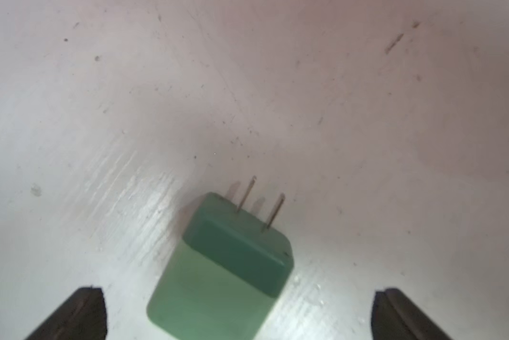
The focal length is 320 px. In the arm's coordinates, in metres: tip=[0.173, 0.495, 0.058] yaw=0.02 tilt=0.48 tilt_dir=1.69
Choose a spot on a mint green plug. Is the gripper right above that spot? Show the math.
Mint green plug: at (223, 281)
Spot straight below the gripper: (251, 279)
Offset right in the picture ~ -0.010 m
Offset up in the picture ~ -0.001 m
Picture right, in the arm's axes = (cos(yaw), sin(yaw)) = (cos(0.02), sin(0.02)) = (1.000, 0.020)
Picture up, in the arm's axes = (-sin(yaw), cos(yaw)) = (-0.020, 1.000)
Move = offset right * picture right + offset up * picture up = -0.010 * (1.000, 0.020) + (-0.001) * (-0.020, 1.000) = (-0.010, -0.001) m
Goal = tip + move = (0.173, 0.495) + (-0.010, -0.001) = (0.163, 0.494) m
Distance to move = sqrt((-0.010)**2 + (-0.001)**2) = 0.010 m
Lined up (within 0.02 m)? 0.010 < 0.02, so yes
